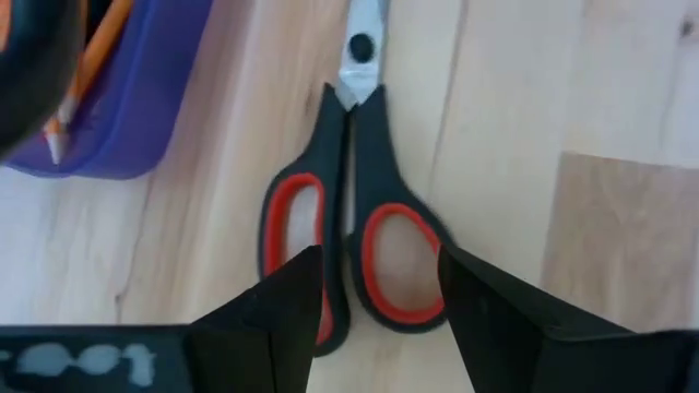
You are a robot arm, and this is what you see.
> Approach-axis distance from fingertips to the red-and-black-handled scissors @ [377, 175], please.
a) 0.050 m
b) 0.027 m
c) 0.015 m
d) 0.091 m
b)
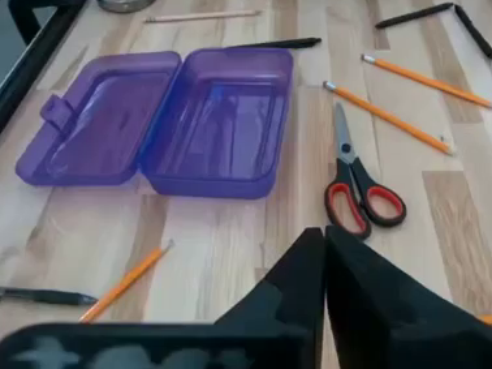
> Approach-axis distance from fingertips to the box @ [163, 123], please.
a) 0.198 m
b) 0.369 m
b)
